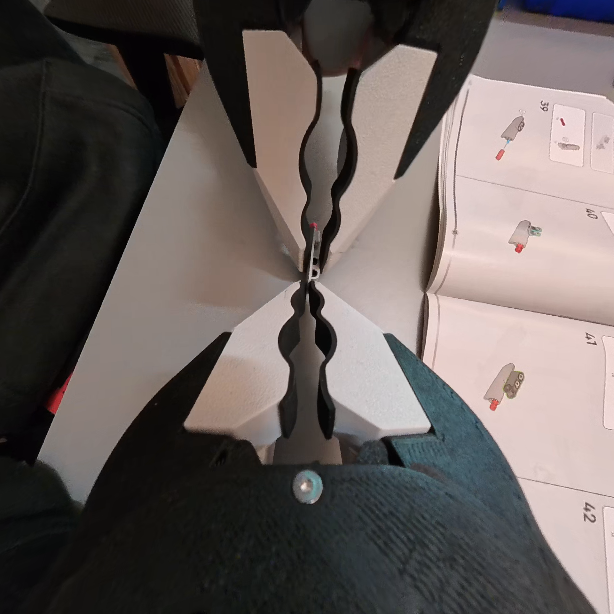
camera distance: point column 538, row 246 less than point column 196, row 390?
no

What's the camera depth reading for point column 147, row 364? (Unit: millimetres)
It's about 159 millimetres away.

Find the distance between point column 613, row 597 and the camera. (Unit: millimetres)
Depth: 131 millimetres.

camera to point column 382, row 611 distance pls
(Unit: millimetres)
Point column 382, row 611 sits about 37 millimetres away.

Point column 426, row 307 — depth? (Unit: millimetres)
164 millimetres or so.

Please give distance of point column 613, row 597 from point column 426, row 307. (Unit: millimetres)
They're about 170 millimetres apart.

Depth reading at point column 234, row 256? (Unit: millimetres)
Point column 234, row 256 sits about 175 millimetres away.

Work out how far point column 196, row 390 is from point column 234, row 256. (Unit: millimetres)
Somewhere around 119 millimetres.

